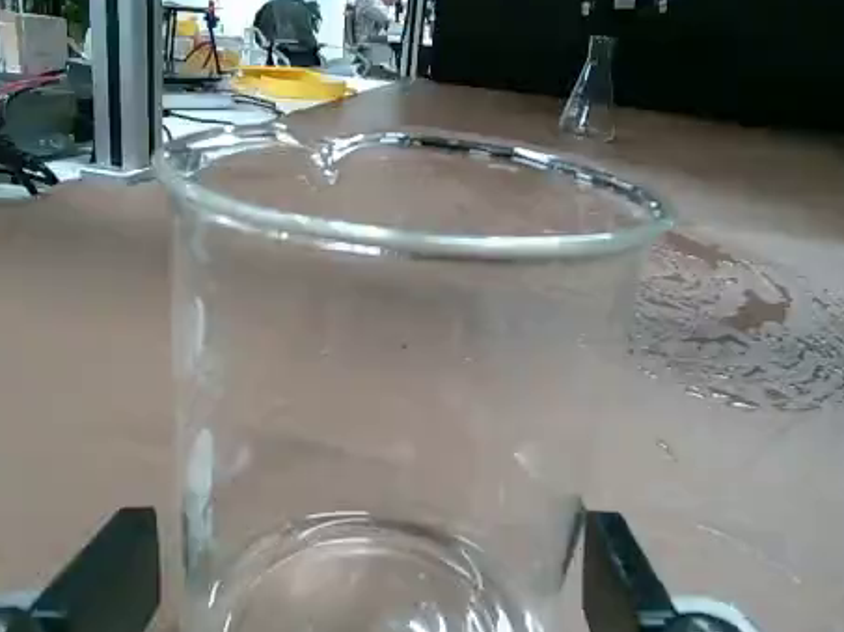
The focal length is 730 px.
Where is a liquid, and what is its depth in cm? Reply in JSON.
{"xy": [349, 614], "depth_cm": 16.1}
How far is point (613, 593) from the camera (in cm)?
11.5
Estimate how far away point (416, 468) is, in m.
0.178
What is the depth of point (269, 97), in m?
1.152
